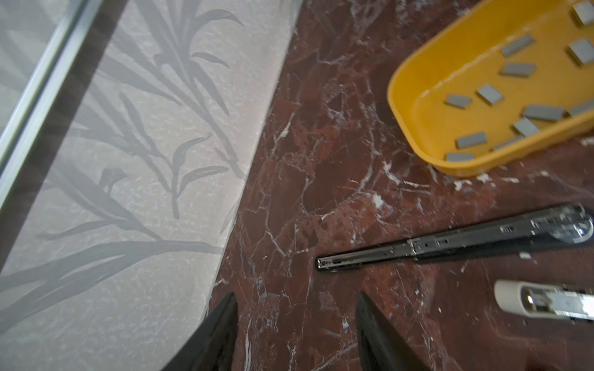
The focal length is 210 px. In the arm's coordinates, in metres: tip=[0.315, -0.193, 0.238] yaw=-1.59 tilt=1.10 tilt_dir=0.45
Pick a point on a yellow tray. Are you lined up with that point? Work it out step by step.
Yellow tray: at (458, 62)
Spot straight below the gripper: (422, 296)
Error right in the image ≈ 0.115 m
Error up in the image ≈ 0.267 m
Image right, in the arm's axes = (cos(yaw), sin(yaw)) = (cos(-1.59), sin(-1.59)) = (-0.019, -1.000)
Image up, in the arm's axes = (-sin(yaw), cos(yaw)) = (1.000, -0.019)
Move = error right * image right + error up * image up = 0.115 * (-0.019, -1.000) + 0.267 * (1.000, -0.019) = (0.265, -0.120) m
New position = tip + move = (0.315, -0.193) + (0.265, -0.120) = (0.580, -0.313) m
Length of the move = sqrt(0.265^2 + (-0.120)^2) = 0.291 m
Lined up (within 0.02 m)? 0.291 >= 0.02, so no
